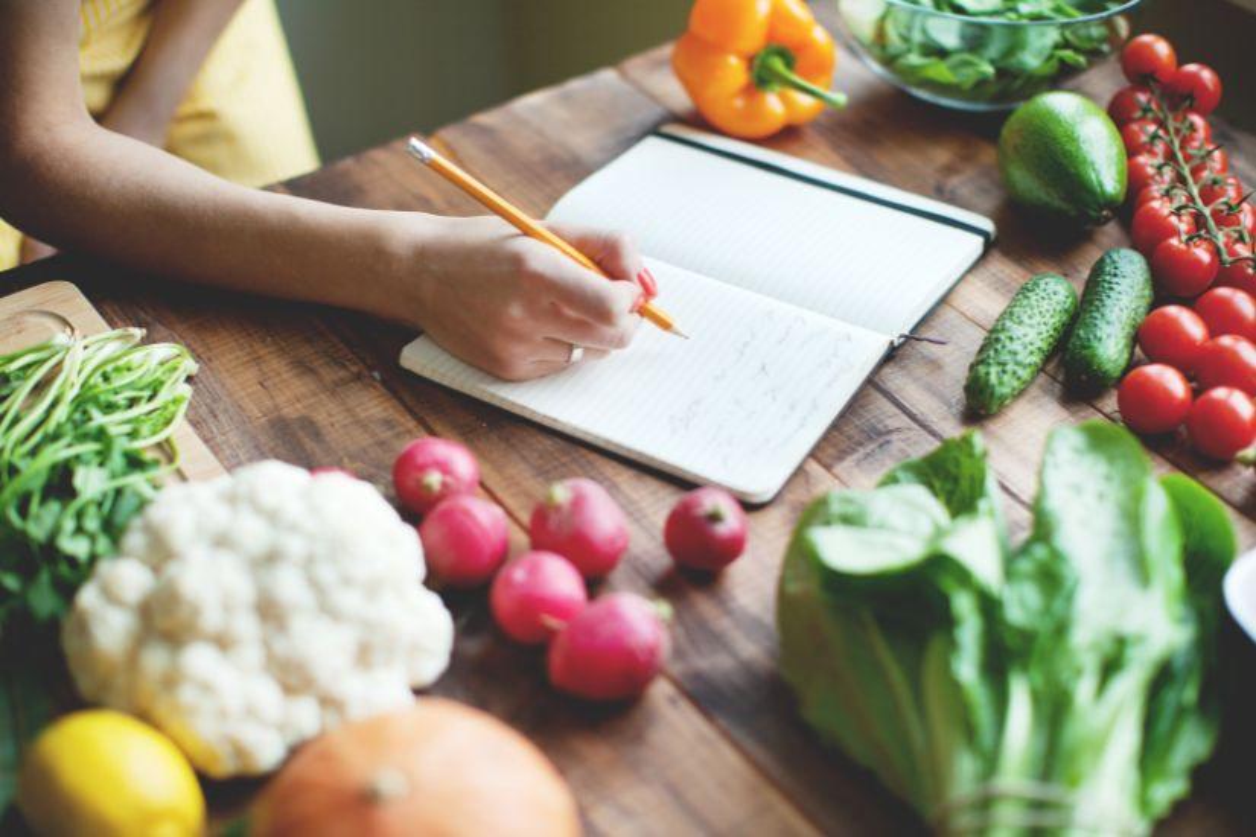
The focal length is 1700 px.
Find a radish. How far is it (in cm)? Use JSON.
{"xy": [609, 649], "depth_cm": 60.4}
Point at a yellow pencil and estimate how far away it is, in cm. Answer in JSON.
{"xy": [519, 219], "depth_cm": 73.2}
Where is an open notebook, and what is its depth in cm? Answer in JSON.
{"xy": [740, 305], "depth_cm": 75.1}
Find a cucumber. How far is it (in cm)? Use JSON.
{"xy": [1020, 343], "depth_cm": 72.1}
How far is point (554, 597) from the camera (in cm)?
62.1
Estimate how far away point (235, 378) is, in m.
0.733
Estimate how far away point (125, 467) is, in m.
0.652
